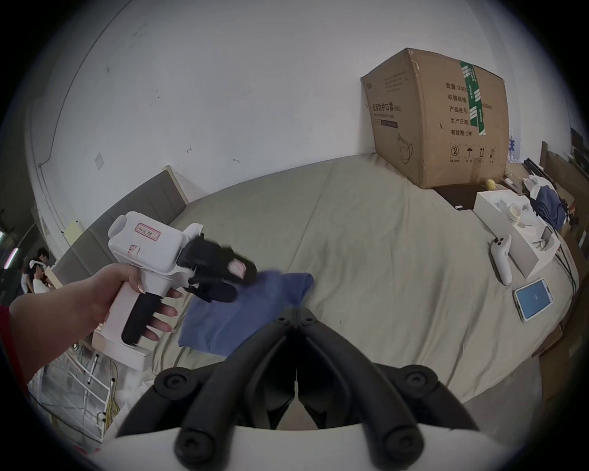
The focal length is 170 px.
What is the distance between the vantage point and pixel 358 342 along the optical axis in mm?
228

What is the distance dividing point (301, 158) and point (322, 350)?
115.6cm

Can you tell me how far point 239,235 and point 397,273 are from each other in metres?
0.485

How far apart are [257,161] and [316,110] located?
513 millimetres

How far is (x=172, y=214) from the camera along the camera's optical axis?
3.688ft

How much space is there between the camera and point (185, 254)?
18.4cm

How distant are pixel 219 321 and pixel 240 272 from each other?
0.599 feet

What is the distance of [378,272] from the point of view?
1.040ft

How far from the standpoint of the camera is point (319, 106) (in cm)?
85.8

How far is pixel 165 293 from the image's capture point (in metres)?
0.178

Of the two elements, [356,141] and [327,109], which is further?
[356,141]

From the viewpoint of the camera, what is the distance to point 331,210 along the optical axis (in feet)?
1.762

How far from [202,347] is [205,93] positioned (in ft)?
4.422

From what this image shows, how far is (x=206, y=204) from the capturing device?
3.439 feet

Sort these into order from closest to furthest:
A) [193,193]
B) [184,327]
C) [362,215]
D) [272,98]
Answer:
[184,327] → [362,215] → [272,98] → [193,193]

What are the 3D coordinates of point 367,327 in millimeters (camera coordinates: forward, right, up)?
(243, 119, -148)

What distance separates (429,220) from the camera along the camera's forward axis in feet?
1.241

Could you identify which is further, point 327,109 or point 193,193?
point 193,193

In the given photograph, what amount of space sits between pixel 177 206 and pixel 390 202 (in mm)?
1430

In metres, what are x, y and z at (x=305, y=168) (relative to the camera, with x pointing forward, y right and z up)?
(1.004, 0.067, 0.407)

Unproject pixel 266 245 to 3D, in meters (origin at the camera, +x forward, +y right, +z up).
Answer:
(0.490, -0.078, -0.027)

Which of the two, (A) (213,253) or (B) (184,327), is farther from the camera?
(B) (184,327)

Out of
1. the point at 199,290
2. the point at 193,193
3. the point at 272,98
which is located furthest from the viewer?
the point at 193,193
